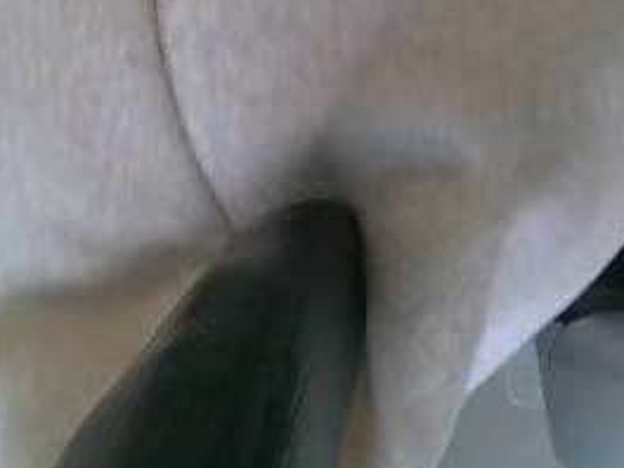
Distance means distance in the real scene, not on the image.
- point-to-point distance the spot at (x=438, y=275)–the spot at (x=381, y=221): 0.8 cm
- spatial distance the spot at (x=107, y=232) to the spot at (x=121, y=31): 2.3 cm
- the spot at (x=438, y=275) distance to camera: 9.6 cm
- depth to the spot at (x=121, y=31): 9.6 cm
- true distance the spot at (x=544, y=17) to the spot at (x=34, y=131): 5.5 cm
